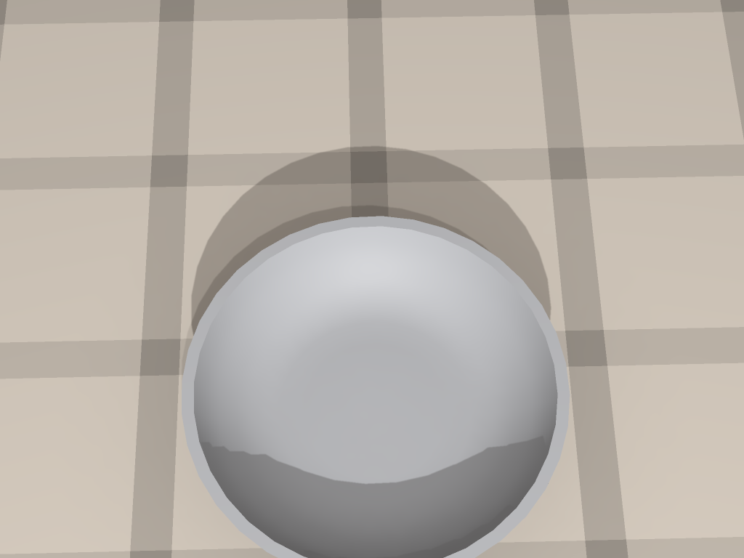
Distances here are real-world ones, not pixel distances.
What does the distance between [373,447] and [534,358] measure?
0.047 meters

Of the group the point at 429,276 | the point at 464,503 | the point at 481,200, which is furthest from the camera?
the point at 481,200

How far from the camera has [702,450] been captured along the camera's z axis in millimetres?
331

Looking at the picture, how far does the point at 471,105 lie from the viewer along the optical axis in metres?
0.374

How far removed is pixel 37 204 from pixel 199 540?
0.108 meters

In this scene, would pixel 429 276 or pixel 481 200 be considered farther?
pixel 481 200

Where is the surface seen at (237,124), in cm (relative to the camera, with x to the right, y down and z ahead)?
(-3.9, -4.5, 37.1)

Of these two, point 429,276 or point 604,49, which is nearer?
point 429,276

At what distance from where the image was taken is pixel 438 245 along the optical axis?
33.5cm

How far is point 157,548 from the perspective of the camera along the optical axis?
319mm

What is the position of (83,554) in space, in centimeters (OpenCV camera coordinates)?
(-7.2, 6.8, 31.9)

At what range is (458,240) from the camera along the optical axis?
33.3cm

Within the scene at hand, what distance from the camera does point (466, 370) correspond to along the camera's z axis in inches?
13.19

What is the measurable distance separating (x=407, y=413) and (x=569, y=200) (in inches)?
3.13

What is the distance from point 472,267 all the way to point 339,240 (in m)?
0.035

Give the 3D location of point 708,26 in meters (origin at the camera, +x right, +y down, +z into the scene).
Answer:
(0.101, -0.076, 0.386)

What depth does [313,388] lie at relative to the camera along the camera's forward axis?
0.333 meters

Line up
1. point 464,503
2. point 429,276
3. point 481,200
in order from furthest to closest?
1. point 481,200
2. point 429,276
3. point 464,503

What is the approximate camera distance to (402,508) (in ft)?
1.048

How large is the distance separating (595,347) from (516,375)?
27 mm

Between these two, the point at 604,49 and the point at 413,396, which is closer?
the point at 413,396

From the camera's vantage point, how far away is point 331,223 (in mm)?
335

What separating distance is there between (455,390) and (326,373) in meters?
0.034
